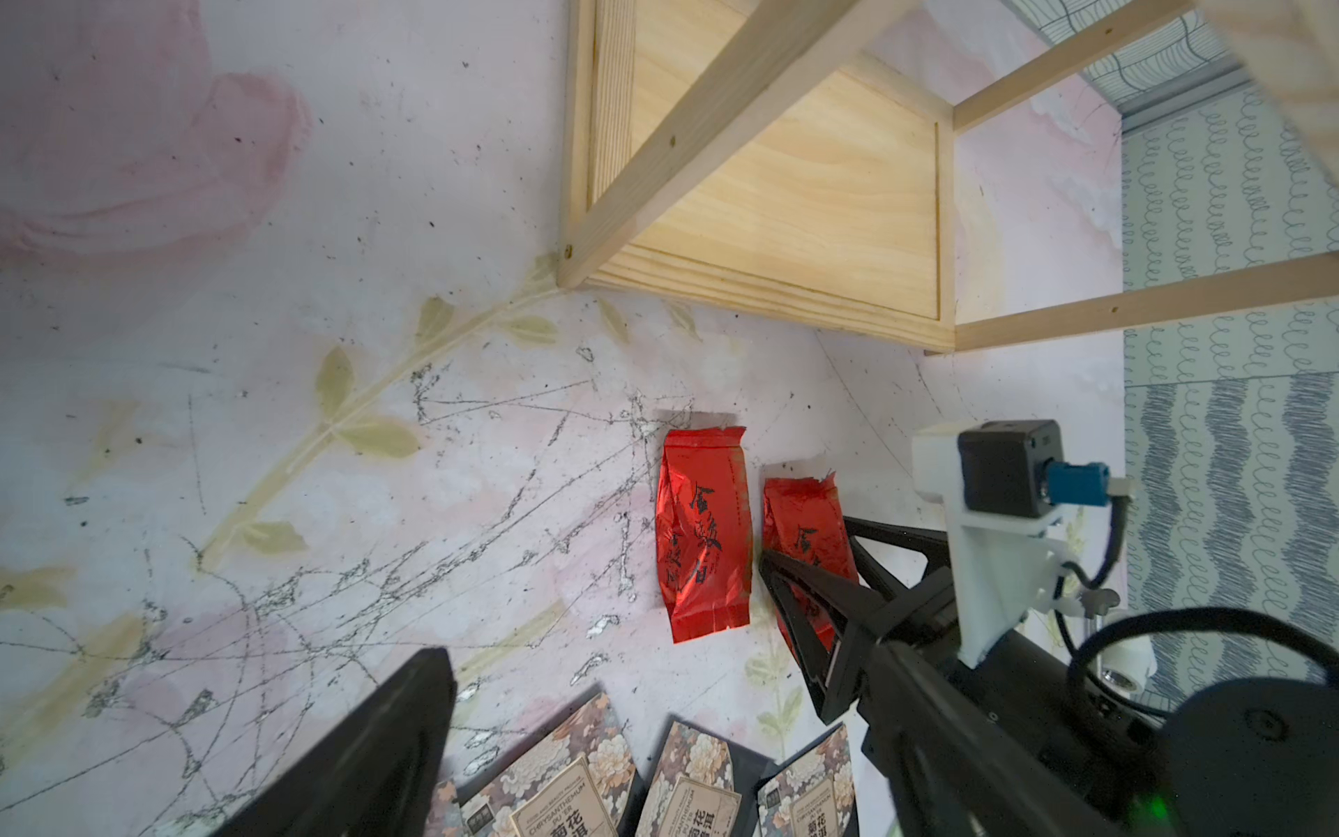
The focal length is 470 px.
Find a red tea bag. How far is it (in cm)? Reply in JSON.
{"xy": [704, 521], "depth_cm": 24.2}
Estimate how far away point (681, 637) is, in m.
0.24
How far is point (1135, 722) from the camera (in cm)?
17.5
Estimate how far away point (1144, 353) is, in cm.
60.7
